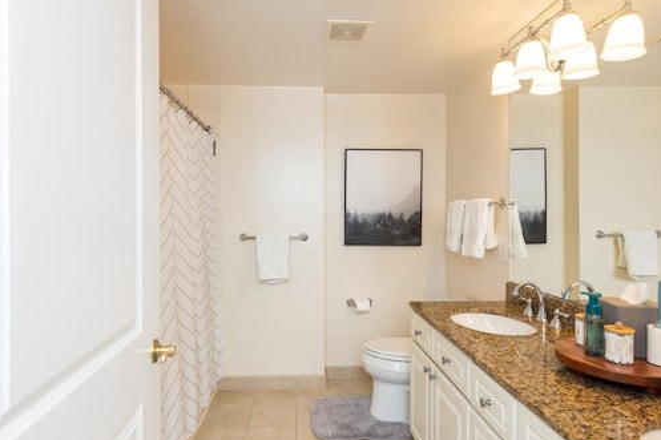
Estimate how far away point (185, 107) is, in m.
2.056
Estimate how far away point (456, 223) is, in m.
2.561
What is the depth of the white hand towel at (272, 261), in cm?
276.0
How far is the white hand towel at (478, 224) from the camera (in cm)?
225.2
